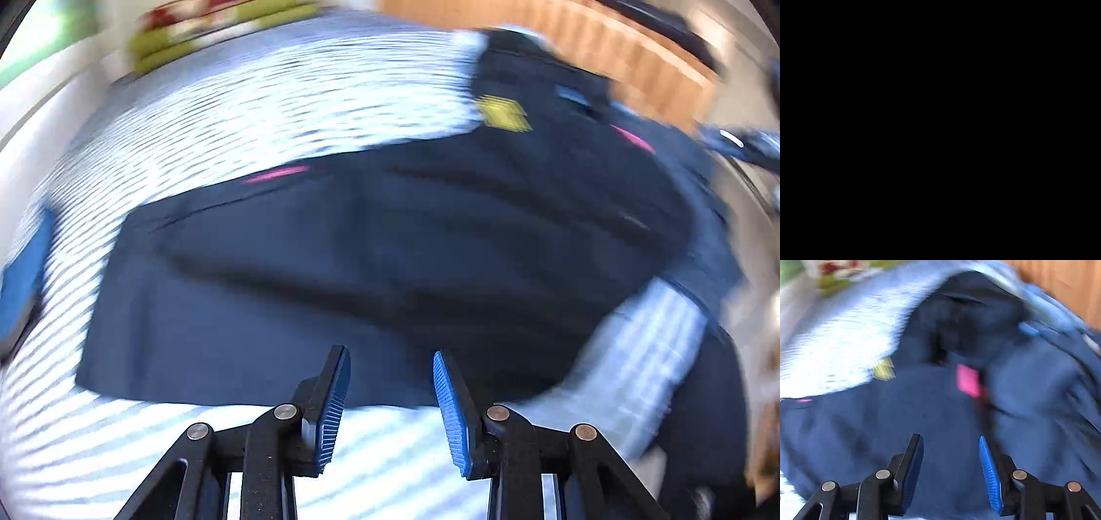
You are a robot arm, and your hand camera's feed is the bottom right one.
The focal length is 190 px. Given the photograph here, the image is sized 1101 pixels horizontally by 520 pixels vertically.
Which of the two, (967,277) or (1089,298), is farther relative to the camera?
(967,277)

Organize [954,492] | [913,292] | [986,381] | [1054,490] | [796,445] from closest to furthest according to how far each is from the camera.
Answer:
[1054,490]
[954,492]
[986,381]
[796,445]
[913,292]

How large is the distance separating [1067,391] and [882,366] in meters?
0.323

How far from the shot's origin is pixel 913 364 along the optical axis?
1.065 feet

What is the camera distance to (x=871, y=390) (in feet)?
1.122

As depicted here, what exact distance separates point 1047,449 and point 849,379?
450mm

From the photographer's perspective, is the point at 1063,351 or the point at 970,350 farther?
the point at 970,350

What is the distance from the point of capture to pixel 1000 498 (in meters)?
0.064

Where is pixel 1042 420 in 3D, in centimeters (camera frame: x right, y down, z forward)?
(12.2, 3.7, 19.8)

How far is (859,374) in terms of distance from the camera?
44.2 centimetres

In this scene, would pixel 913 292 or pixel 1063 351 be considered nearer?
pixel 1063 351

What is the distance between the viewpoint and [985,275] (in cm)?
39.6

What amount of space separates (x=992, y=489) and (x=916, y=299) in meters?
0.675

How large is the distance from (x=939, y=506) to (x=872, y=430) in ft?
0.536

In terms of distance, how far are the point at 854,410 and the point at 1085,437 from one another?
37.5 cm

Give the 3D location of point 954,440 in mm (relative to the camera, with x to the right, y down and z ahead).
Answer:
(18, 68, 240)

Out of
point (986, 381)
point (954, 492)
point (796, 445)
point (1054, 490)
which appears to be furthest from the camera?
point (796, 445)

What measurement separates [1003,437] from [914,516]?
169 millimetres

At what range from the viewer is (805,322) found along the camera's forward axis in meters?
1.024

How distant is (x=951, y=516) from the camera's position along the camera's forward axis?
20.5 cm

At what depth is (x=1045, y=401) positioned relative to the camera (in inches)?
7.99

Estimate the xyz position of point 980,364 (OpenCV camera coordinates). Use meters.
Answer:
(0.061, -0.040, 0.282)

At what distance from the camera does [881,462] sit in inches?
10.12
